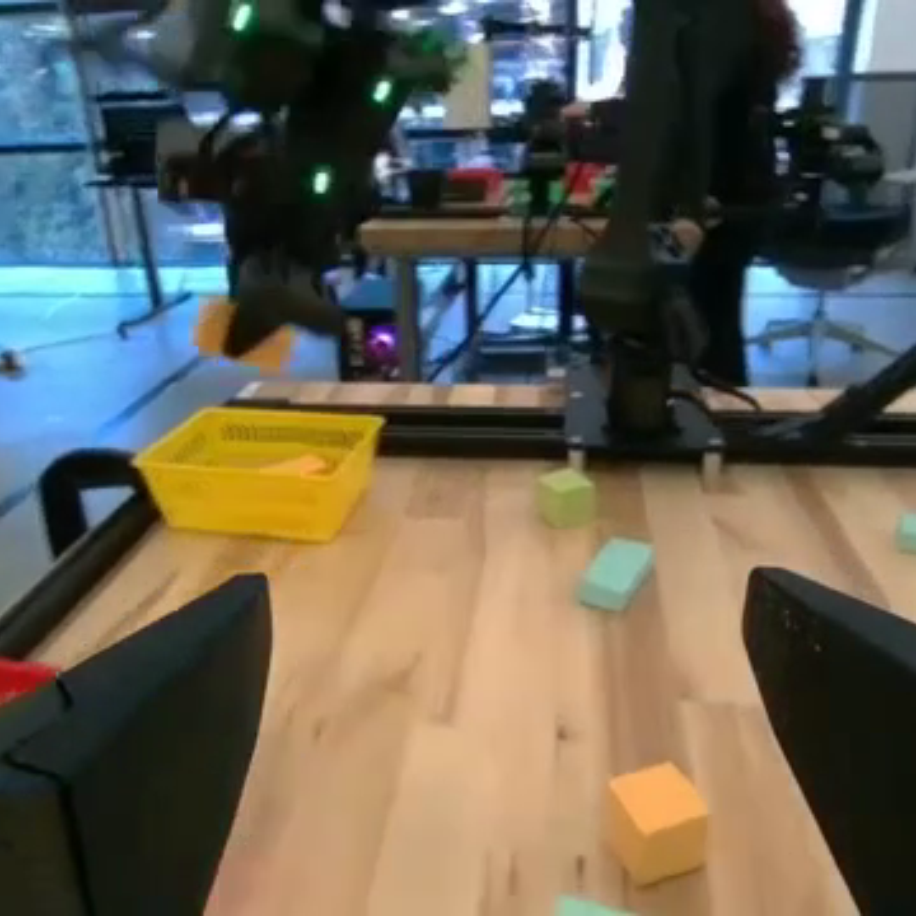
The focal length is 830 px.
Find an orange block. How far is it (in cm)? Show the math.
Position in the image: (657, 823)
Edge pixels: (606, 838), (706, 807)
Span in the image = √((706 − 606)² + (838 − 807)²) = 105 px
Real span ≈ 4.2 cm
Distance from the camera = focal length × real span ÷ span in the image = 830 × 4.2 ÷ 105 = 33.2 cm
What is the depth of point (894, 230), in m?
2.398
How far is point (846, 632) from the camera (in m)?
0.084
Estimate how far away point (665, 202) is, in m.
0.605
